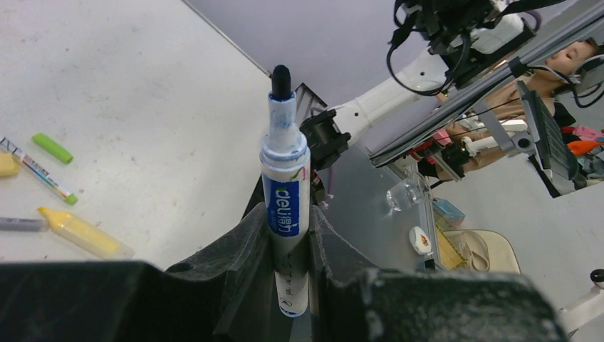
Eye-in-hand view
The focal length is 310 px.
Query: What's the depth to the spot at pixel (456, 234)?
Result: 152.0cm
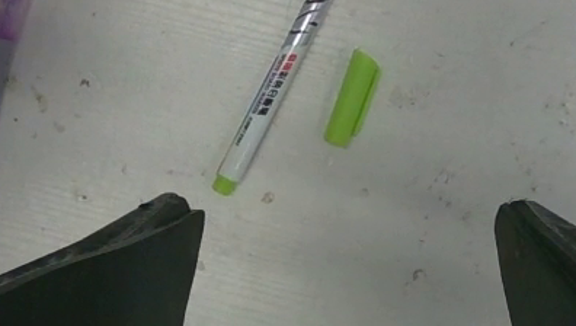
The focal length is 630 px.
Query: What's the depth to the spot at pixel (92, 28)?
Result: 28.2cm
